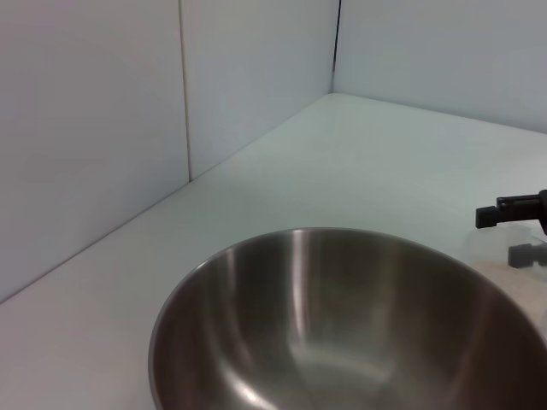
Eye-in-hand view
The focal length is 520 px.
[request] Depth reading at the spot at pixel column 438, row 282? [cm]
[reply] Roughly 36 cm.
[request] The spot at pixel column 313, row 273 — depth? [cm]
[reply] Roughly 39 cm.
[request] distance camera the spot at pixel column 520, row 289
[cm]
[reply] Roughly 46 cm.
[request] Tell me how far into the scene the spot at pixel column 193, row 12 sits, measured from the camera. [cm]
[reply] Roughly 52 cm.
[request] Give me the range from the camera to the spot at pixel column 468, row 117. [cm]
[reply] Roughly 81 cm.
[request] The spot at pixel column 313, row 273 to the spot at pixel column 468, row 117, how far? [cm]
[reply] Roughly 53 cm.
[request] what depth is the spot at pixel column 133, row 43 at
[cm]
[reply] Roughly 47 cm.
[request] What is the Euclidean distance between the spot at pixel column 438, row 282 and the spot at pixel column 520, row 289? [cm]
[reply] Roughly 15 cm.
